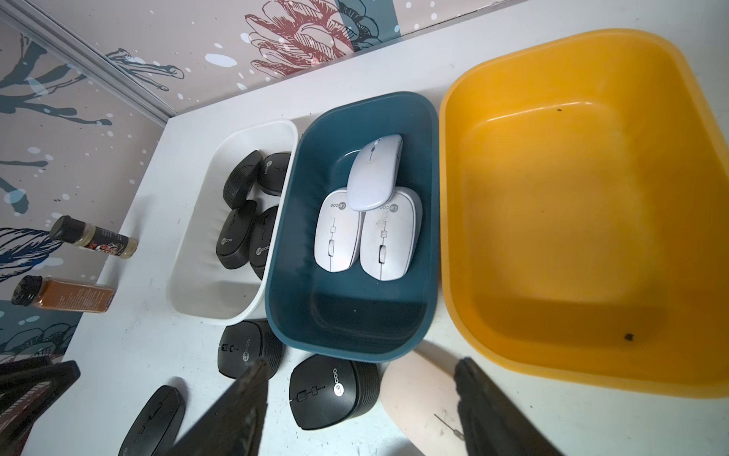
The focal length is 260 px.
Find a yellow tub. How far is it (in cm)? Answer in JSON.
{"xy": [571, 222], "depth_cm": 22.5}
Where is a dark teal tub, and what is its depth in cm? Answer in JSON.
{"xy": [346, 348], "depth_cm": 21.0}
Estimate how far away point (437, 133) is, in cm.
23.5
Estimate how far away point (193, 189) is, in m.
0.49
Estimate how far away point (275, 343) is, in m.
0.28
